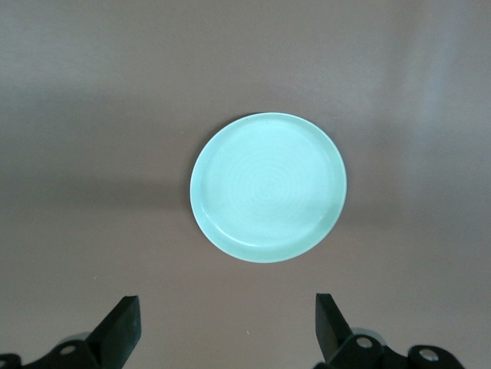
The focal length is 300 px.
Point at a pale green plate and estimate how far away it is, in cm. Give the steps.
Location: (268, 178)
Opposite edges: (190, 187), (346, 187)
Size in pixels = 346 − 190 = 156 px
Physical size ≈ 18.9 cm
Distance from the camera = focal length × physical size / size in pixels = 300 × 18.9 / 156 = 36.3 cm
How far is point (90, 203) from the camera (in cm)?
35.2
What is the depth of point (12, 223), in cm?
35.0
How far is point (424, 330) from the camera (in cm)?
46.2
